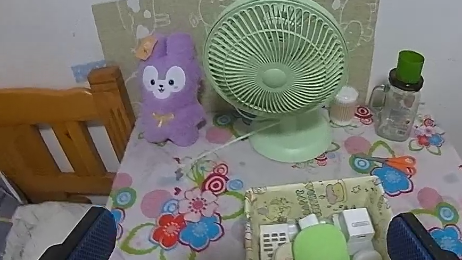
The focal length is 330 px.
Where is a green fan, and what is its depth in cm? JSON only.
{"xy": [276, 53], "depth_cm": 43.6}
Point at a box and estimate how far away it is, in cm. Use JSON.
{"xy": [267, 204], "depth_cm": 46.1}
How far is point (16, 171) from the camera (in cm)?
83.7
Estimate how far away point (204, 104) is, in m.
0.75
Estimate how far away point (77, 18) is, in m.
0.61
